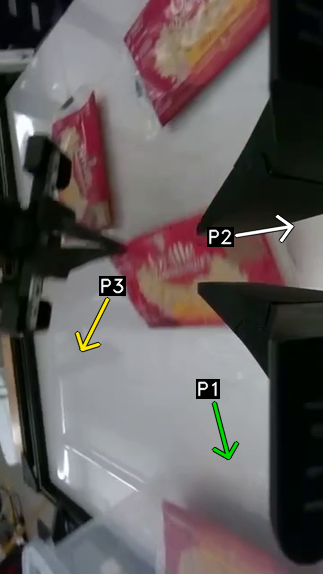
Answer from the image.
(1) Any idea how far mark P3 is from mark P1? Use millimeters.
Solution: 251 mm
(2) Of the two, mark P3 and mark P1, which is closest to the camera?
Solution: mark P1
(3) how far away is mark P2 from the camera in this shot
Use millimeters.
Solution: 223 mm
